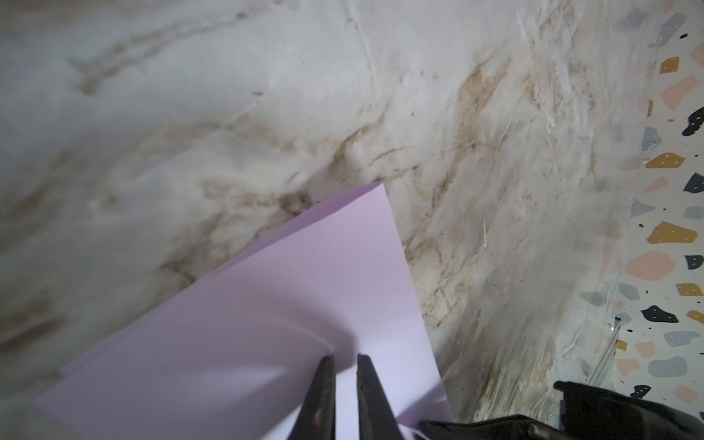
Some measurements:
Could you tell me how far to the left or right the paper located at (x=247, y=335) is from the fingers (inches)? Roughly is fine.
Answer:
1 in left.
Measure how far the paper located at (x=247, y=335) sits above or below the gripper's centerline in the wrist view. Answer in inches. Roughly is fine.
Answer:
1 in up.
